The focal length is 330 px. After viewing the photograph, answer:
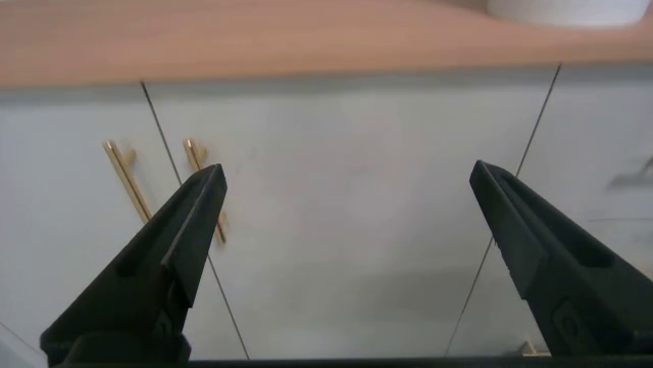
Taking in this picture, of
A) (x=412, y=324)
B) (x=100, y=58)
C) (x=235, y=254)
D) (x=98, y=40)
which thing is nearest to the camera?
(x=100, y=58)

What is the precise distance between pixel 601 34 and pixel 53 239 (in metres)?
0.657

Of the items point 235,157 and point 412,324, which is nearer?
point 235,157

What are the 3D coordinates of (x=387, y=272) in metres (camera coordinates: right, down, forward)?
(0.093, 0.130, 0.500)

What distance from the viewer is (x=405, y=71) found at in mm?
299

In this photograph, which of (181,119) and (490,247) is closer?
(181,119)

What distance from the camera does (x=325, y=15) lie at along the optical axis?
407 millimetres

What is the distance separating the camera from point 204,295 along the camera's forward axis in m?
0.520

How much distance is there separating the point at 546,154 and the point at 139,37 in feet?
1.507

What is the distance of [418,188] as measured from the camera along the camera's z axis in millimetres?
393

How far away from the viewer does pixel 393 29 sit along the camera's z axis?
33.4 centimetres

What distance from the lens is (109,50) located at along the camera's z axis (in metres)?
0.299

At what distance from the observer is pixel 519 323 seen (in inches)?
24.80

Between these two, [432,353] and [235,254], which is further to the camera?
[432,353]

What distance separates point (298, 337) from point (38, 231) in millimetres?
441

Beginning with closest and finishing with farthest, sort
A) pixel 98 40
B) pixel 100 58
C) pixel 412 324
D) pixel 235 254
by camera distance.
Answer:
1. pixel 100 58
2. pixel 98 40
3. pixel 235 254
4. pixel 412 324

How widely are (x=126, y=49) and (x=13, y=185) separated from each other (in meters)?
0.214

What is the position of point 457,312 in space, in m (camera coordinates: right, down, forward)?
(0.237, 0.225, 0.587)

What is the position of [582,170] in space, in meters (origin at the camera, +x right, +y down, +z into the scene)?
(0.307, -0.019, 0.389)

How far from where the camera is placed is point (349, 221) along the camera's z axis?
42.4 centimetres

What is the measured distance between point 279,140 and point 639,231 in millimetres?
531

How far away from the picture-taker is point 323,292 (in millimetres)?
527

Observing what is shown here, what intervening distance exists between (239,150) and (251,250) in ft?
0.539
